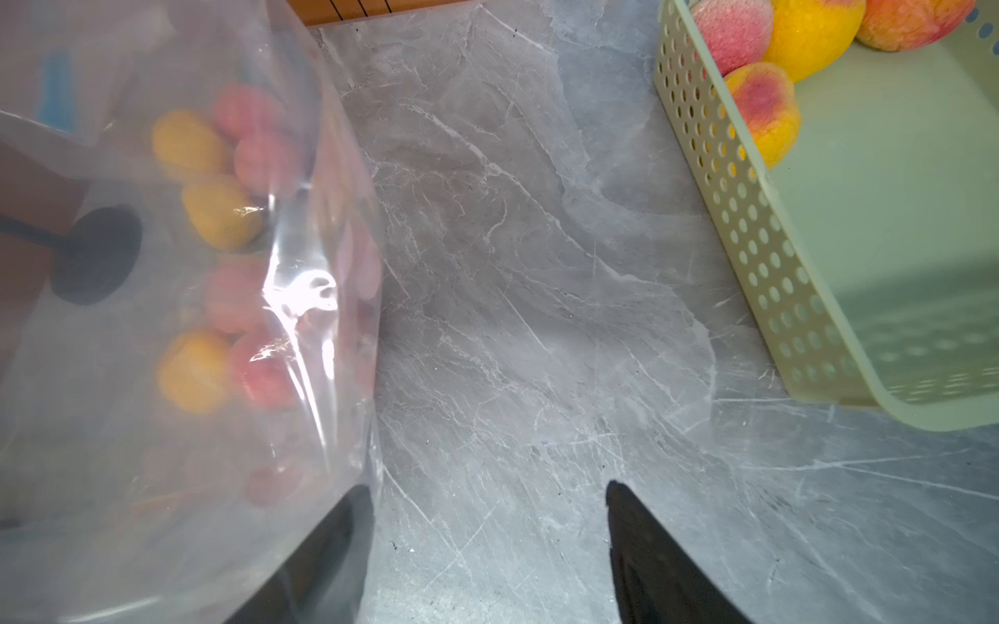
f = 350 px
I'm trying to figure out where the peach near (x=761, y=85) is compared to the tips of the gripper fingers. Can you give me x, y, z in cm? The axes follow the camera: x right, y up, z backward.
(17.3, 18.0, -12.7)
